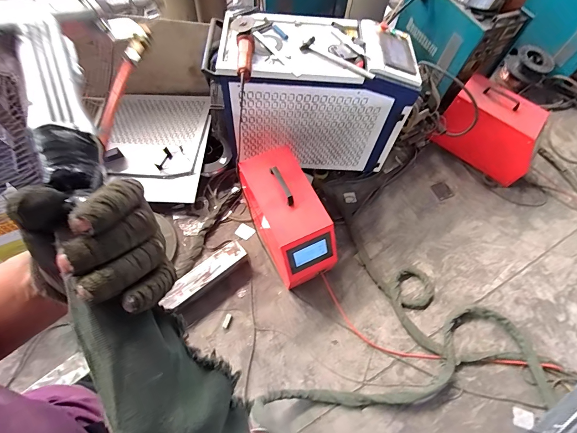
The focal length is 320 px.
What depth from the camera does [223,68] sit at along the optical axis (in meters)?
1.282

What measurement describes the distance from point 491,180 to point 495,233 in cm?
34.9

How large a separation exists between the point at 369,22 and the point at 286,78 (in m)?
0.499

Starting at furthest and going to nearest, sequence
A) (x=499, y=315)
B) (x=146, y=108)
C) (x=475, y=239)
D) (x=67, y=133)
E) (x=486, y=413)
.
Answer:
(x=146, y=108) > (x=475, y=239) > (x=499, y=315) > (x=486, y=413) > (x=67, y=133)

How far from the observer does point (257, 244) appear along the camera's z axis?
66.24 inches

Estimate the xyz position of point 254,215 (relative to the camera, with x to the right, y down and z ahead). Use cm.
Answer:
(-18.2, -0.5, 174.0)

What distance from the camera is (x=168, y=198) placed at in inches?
67.12

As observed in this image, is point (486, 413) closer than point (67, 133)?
No

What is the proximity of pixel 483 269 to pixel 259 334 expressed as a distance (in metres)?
1.200

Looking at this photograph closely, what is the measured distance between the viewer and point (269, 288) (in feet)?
5.156

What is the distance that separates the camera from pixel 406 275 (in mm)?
1620

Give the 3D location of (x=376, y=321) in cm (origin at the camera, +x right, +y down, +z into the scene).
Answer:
(41.9, 50.1, 152.6)

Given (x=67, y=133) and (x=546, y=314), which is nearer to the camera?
(x=67, y=133)

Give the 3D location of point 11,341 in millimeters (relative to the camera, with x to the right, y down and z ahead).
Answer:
(-304, 138, 351)

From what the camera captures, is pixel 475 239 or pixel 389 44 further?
pixel 475 239

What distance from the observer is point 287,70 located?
129.4cm

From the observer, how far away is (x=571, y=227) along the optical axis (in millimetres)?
1811

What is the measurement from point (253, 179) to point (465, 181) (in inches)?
51.29

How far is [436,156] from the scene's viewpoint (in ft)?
6.477

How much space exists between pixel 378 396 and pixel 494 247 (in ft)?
3.334

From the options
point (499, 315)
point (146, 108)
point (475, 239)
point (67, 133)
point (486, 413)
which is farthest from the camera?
point (146, 108)

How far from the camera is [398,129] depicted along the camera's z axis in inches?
60.15

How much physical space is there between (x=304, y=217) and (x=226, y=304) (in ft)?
1.896
